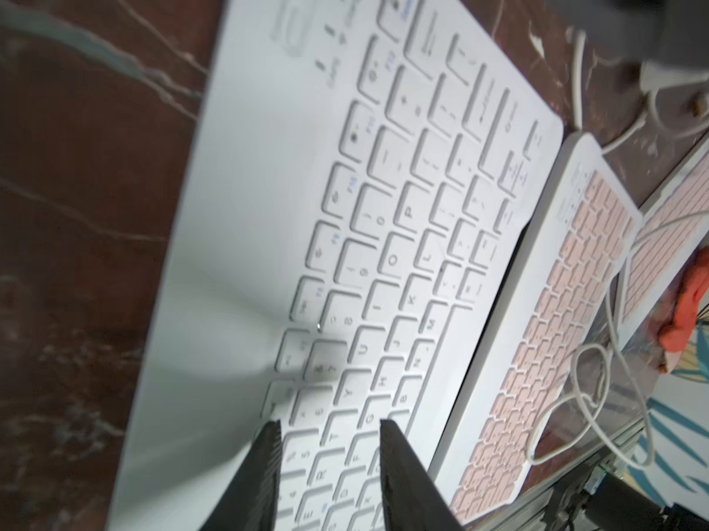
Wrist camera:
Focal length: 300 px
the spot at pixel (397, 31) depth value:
88 mm
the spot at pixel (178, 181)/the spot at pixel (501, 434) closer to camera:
The spot at pixel (178, 181)
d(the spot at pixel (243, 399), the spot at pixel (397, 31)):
113 mm
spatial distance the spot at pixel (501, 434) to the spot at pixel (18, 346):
253 mm
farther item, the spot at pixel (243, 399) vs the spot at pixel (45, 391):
The spot at pixel (243, 399)
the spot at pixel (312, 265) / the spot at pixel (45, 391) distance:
71 mm
